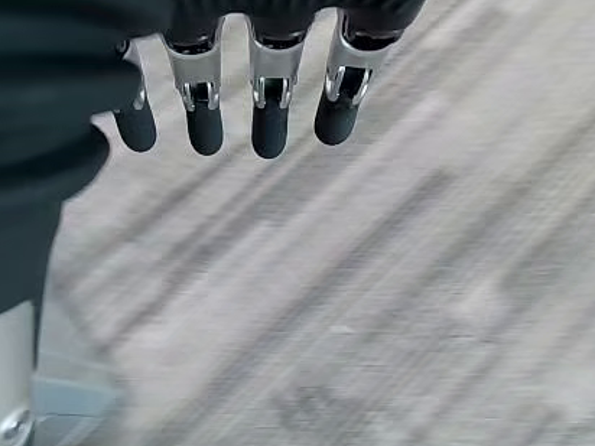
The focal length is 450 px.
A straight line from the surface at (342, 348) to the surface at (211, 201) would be 27 cm long.
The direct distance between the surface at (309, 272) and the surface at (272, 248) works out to 6 cm.
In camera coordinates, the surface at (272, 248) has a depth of 62 cm.
